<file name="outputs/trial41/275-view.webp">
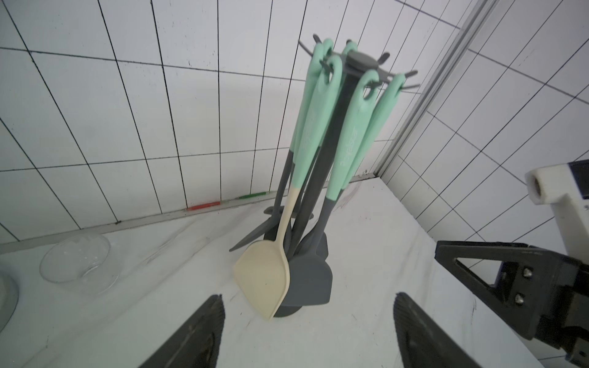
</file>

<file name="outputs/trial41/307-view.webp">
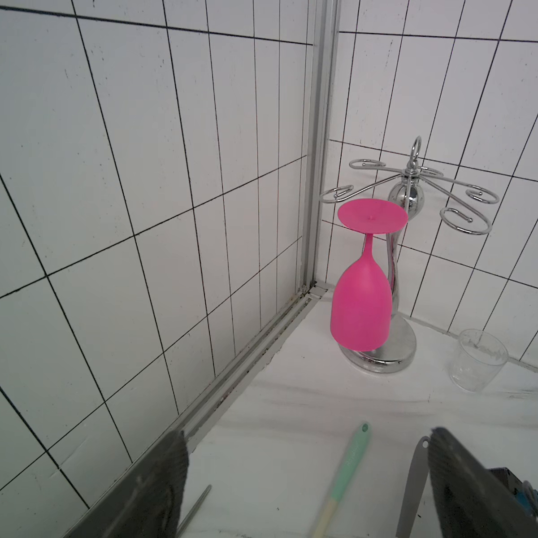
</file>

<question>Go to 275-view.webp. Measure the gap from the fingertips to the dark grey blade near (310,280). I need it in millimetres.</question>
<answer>About 229 millimeters</answer>
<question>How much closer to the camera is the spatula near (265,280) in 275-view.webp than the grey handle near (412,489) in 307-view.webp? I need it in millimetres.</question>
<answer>74 millimeters</answer>
